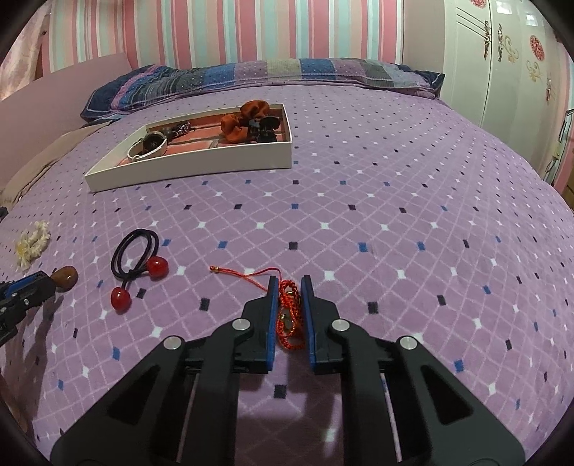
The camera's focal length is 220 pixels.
> Let me know the depth of pixel <215, 152>.
[A] 464 millimetres [B] 242 millimetres [C] 65 millimetres [D] 126 millimetres
B
> Let me know the depth of pixel <241, 79>.
[A] 1739 millimetres [B] 885 millimetres
B
> Let me know the depth of pixel <151, 282>.
[A] 78 millimetres [B] 254 millimetres [C] 459 millimetres [D] 140 millimetres
D
> Let me know the depth of pixel <269, 408>.
[A] 18 millimetres [B] 178 millimetres [C] 38 millimetres [D] 83 millimetres
D
> Let me know the depth of pixel <387, 64>.
[A] 586 millimetres [B] 1040 millimetres
B
> Let me know the depth of pixel <262, 111>.
[A] 650 millimetres [B] 331 millimetres
B
> Would you say pixel <440, 113> sits under 1300 millimetres away from the camera?
[A] Yes [B] No
A
> How far is pixel <151, 282> away from pixel <387, 64>?
[A] 280 millimetres [B] 503 millimetres [C] 902 millimetres [D] 1620 millimetres
D
